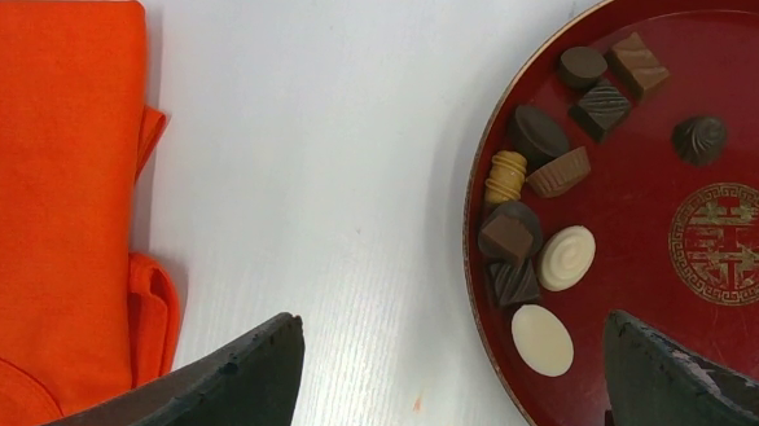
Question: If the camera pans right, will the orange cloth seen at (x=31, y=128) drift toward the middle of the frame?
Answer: no

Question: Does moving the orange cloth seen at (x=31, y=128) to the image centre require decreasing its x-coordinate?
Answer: no

